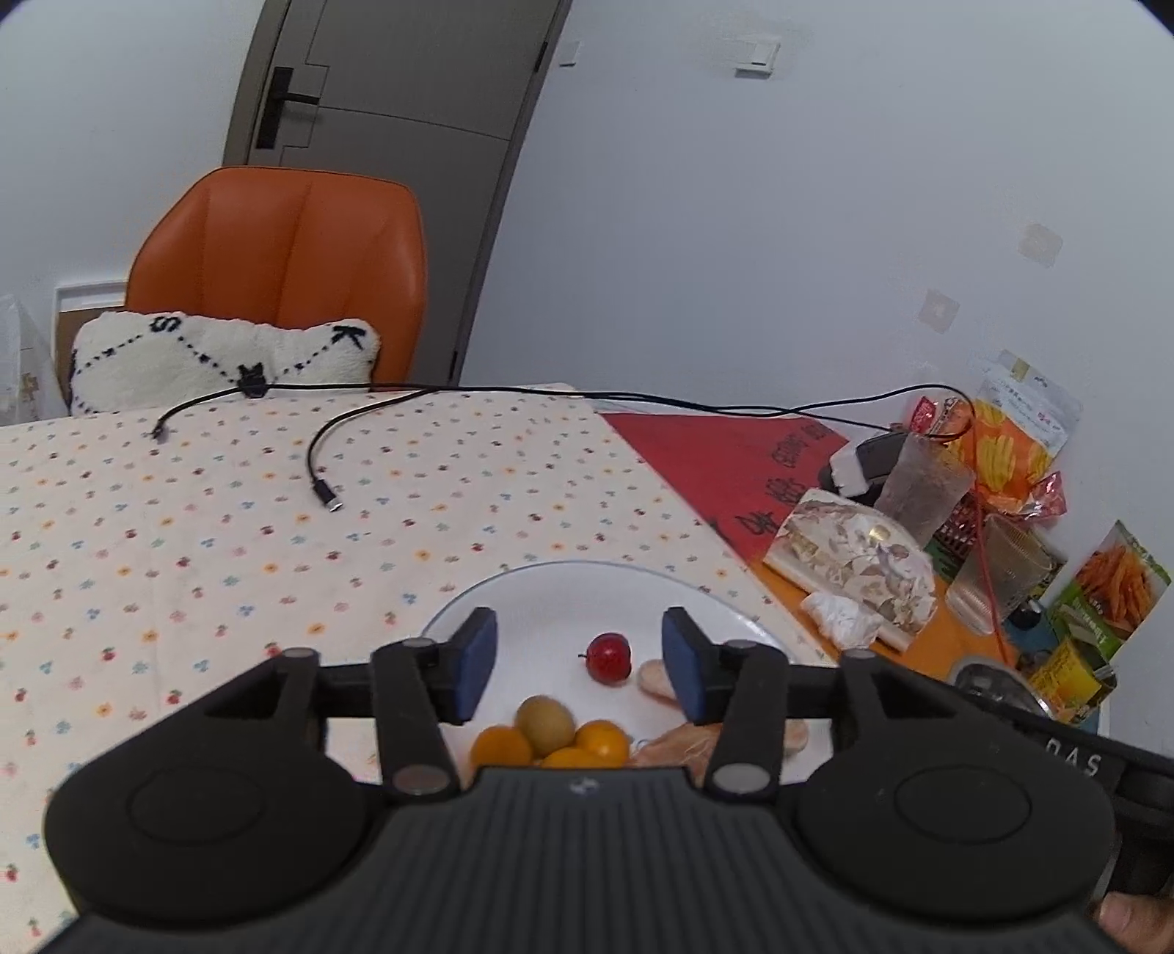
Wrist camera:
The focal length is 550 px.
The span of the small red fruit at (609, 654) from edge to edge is 2 centimeters.
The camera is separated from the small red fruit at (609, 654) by 25 centimeters.
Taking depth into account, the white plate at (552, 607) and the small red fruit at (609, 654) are 4 centimeters apart.
